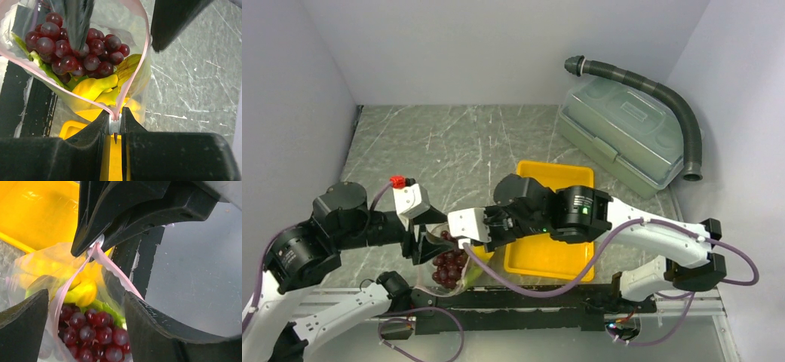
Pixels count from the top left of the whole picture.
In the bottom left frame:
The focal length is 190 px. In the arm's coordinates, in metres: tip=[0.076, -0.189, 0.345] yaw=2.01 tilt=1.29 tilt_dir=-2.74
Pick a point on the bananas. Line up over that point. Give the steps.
Bananas: at (81, 292)
Where the gripper would land: (79, 317)
Error right in the picture ≈ 0.002 m
Error up in the picture ≈ 0.033 m
Picture right, in the arm's axes = (cos(yaw), sin(yaw)) = (cos(2.01), sin(2.01)) = (-0.425, 0.905)
Picture up, in the arm's axes = (-sin(yaw), cos(yaw)) = (-0.905, -0.425)
Move = error right × picture right + error up × picture up = 0.002 × (-0.425, 0.905) + 0.033 × (-0.905, -0.425) = (-0.031, -0.012) m
Goal = tip + move = (0.076, -0.189) + (-0.031, -0.012) = (0.045, -0.201) m
Distance to move = √((-0.031)² + (-0.012)²) = 0.033 m
Lined up before the move (within 0.02 m)? 0.033 ≥ 0.02, so no
